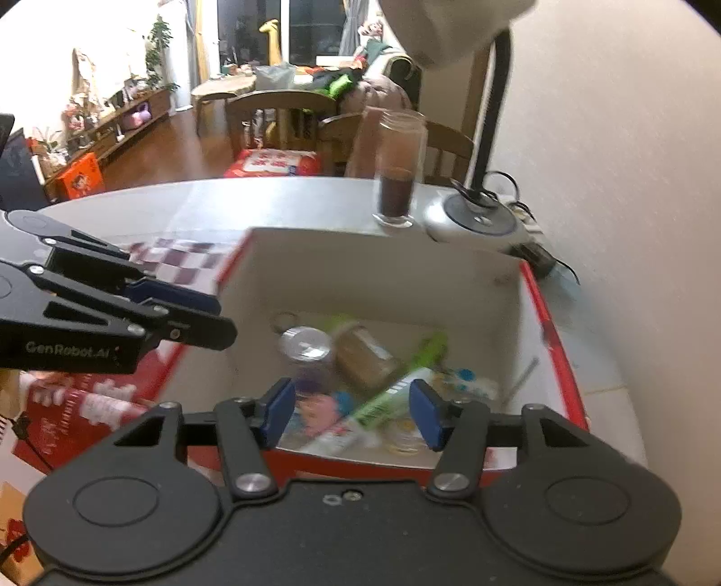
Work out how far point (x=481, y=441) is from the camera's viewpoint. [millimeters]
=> 71
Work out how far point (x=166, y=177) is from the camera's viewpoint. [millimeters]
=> 2236
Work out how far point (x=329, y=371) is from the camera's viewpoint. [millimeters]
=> 270
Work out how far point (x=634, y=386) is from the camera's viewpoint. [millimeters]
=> 351
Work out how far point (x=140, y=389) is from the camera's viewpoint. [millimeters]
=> 298
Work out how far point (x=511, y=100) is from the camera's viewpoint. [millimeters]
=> 690
